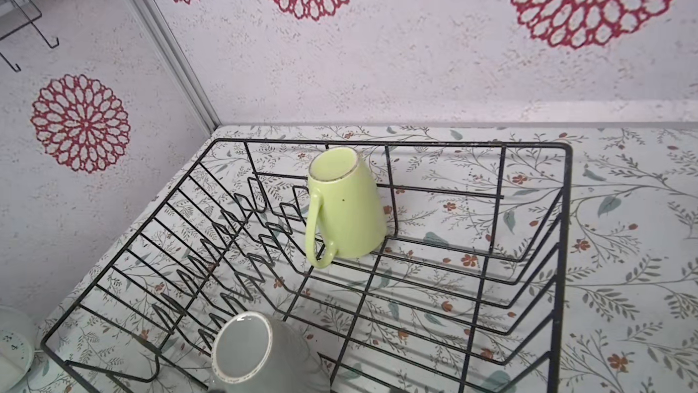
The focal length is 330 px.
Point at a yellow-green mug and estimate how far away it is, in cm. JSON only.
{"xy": [346, 213], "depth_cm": 35.8}
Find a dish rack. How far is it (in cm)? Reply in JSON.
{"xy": [435, 317], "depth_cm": 35.2}
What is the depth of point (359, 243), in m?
0.384
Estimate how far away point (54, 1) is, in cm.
58.0
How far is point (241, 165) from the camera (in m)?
0.675
